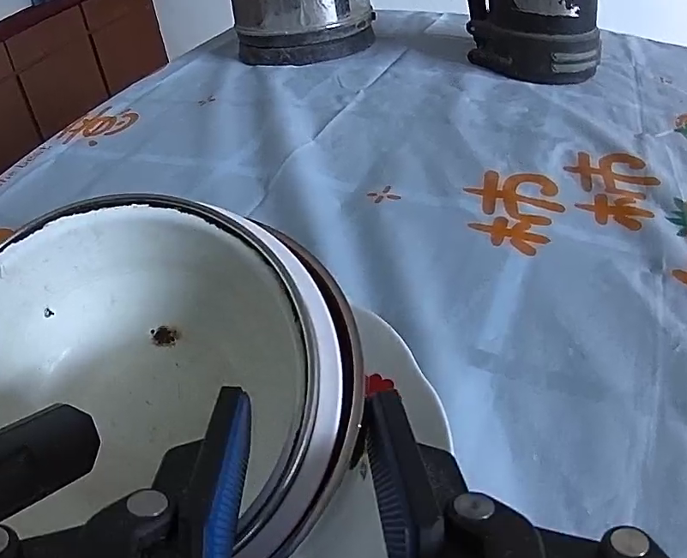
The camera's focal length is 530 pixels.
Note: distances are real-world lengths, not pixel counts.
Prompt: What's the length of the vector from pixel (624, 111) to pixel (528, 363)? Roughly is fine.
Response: Approximately 0.30 meters.

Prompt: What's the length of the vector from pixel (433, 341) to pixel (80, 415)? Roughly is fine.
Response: Approximately 0.16 meters.

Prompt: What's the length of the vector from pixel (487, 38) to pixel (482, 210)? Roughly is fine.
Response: Approximately 0.25 meters.

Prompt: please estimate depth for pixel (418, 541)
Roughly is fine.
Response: Approximately 0.07 meters.

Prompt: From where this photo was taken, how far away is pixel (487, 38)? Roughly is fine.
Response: Approximately 0.45 meters.

